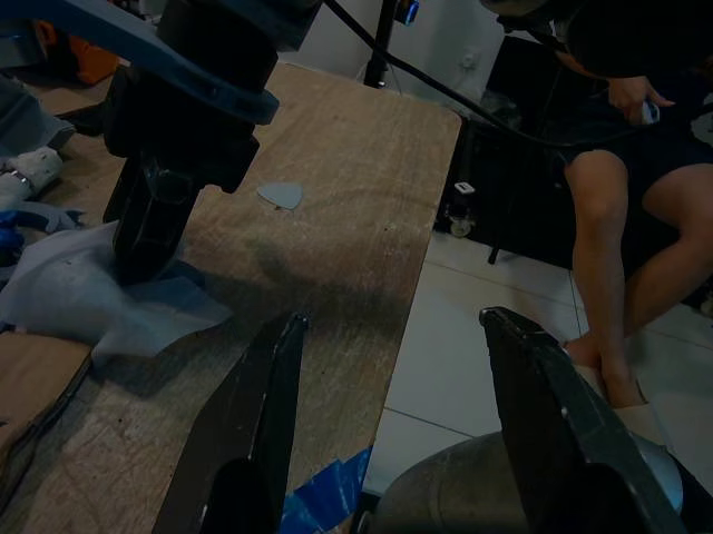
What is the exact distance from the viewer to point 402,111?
0.480 metres

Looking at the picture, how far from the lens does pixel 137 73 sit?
0.537 ft

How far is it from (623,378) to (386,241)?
1.037 m

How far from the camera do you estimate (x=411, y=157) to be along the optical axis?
1.333 ft

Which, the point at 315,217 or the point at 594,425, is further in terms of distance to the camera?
the point at 315,217

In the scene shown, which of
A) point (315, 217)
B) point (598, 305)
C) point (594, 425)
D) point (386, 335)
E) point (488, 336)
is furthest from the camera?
point (598, 305)

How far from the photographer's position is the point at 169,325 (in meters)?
0.197

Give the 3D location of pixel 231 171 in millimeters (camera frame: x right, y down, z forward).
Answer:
(-58, -41, 199)

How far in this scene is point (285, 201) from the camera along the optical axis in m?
0.316

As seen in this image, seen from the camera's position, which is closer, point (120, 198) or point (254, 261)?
point (120, 198)

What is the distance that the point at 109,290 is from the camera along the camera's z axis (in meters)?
0.193

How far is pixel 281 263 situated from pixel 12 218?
0.470 feet

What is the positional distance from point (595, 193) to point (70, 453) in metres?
1.134

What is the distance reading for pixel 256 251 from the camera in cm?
27.1

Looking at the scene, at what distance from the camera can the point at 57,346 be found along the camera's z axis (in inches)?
7.64

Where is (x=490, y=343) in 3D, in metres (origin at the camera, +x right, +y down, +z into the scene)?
(0.030, 0.018, 0.106)

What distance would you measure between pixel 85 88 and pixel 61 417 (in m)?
0.321
